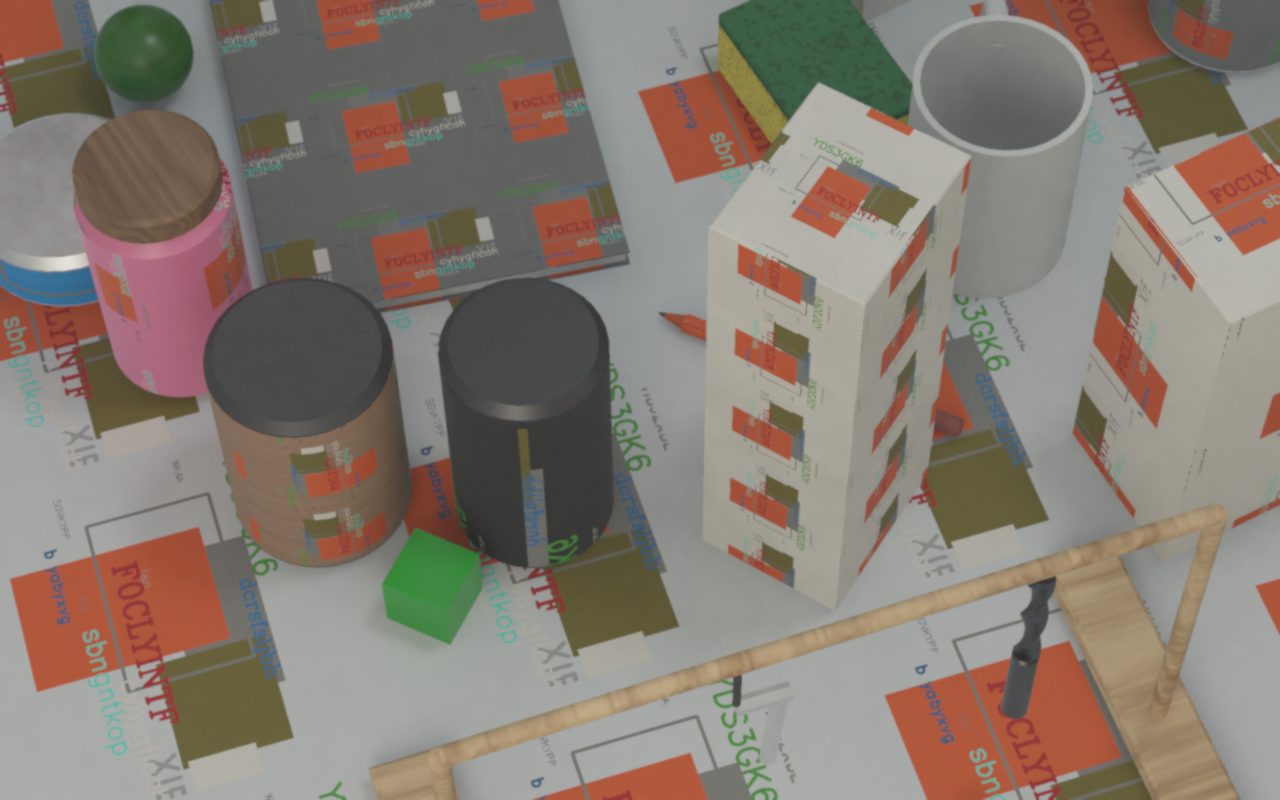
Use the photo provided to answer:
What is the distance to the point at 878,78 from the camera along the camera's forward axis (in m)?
1.337

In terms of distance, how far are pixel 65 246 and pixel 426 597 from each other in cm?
23.2

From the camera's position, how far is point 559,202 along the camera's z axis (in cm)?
133.6

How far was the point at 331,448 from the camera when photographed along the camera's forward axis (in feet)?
3.841

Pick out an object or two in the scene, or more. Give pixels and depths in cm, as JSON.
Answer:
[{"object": "hex key", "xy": [775, 717], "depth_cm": 107.7}, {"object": "block", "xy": [432, 586], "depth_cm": 121.1}]

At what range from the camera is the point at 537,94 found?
4.491 ft

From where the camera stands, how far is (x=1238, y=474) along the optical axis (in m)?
1.213

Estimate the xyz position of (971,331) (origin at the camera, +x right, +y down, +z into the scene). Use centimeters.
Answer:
(14.3, -3.0, 131.0)

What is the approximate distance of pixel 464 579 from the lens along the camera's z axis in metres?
1.213

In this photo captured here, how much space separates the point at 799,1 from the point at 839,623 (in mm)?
408

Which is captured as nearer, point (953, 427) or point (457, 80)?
point (953, 427)

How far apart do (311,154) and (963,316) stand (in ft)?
0.979

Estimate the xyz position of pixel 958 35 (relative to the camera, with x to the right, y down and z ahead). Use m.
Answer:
(0.134, -0.153, 1.273)

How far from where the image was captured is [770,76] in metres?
1.338

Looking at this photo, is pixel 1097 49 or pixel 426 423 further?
pixel 1097 49

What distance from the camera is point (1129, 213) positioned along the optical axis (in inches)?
44.86

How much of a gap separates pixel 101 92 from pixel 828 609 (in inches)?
16.57
